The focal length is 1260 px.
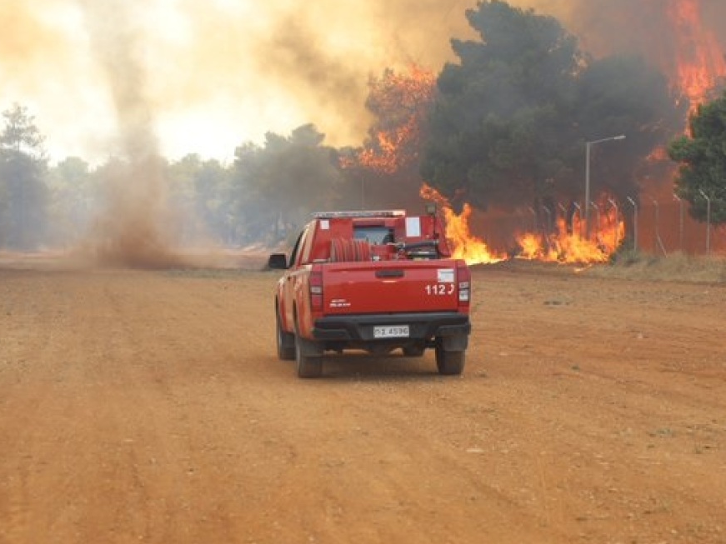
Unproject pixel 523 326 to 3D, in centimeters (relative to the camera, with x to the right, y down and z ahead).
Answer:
(295, 101, 2336)

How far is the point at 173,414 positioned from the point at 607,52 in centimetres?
6386

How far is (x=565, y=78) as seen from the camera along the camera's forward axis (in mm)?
69352

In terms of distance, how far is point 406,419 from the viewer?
1143cm

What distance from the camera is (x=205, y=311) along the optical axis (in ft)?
94.5

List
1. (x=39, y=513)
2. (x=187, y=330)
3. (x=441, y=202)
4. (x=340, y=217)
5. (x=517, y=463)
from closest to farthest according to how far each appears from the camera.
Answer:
(x=39, y=513) < (x=517, y=463) < (x=340, y=217) < (x=187, y=330) < (x=441, y=202)

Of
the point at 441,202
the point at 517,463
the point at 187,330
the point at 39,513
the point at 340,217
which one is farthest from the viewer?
the point at 441,202

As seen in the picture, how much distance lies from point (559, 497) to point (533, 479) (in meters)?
0.61

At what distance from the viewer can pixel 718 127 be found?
1949 inches

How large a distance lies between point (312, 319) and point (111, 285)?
3049 centimetres

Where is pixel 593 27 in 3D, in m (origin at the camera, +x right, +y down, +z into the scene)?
(13.15, -13.97, 72.65)

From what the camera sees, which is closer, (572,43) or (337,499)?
(337,499)

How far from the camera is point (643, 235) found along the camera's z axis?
60213 mm

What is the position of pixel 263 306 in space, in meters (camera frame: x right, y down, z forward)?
(-2.42, 0.86, 30.86)

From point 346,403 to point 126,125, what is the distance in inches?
2215

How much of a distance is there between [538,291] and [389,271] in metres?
23.4

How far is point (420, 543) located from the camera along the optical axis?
268 inches

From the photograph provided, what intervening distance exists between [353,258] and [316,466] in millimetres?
6333

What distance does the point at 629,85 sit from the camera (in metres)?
65.4

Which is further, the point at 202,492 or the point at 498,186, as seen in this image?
the point at 498,186

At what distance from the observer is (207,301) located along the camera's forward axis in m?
33.3

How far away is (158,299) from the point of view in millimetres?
34002
